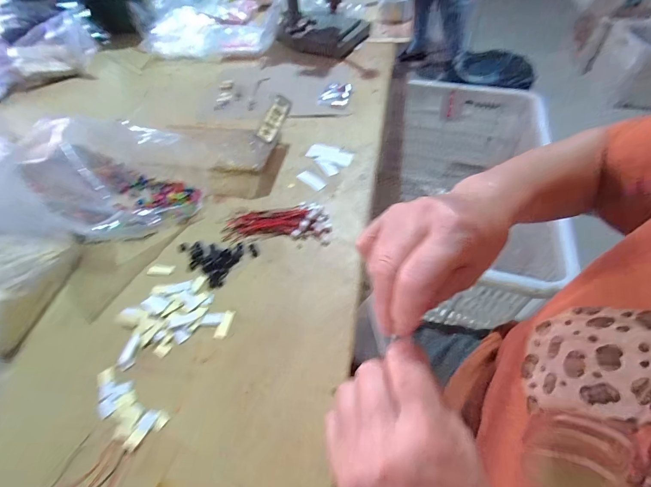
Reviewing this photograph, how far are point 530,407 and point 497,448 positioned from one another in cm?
4.5

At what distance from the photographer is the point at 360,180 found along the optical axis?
1.526 feet

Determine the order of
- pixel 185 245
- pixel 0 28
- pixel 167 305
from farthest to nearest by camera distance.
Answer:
pixel 0 28 > pixel 185 245 > pixel 167 305

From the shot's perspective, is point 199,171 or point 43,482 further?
point 199,171

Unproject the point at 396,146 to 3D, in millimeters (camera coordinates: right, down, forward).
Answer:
(228, -314, 1028)

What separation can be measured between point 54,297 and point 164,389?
17.0 cm

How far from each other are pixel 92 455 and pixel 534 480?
0.342 metres

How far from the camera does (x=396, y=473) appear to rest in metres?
0.154

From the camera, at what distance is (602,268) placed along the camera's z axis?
0.262m

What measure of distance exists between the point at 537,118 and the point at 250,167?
831 millimetres

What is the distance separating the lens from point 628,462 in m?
0.182

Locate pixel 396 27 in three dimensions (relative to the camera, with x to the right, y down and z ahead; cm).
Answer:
(19.6, -60.0, 88.4)

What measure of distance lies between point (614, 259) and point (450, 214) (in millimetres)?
176

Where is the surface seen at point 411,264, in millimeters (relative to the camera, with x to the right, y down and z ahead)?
(48, 12, 179)

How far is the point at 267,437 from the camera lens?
0.263 metres

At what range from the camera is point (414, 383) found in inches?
6.81

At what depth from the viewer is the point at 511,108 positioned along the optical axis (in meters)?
0.844

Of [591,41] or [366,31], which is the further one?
[591,41]

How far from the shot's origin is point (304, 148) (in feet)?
1.703

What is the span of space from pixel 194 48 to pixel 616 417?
0.952m

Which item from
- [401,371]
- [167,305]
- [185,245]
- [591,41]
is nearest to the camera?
[401,371]

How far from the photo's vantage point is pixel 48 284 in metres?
0.346

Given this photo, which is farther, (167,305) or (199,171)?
(199,171)
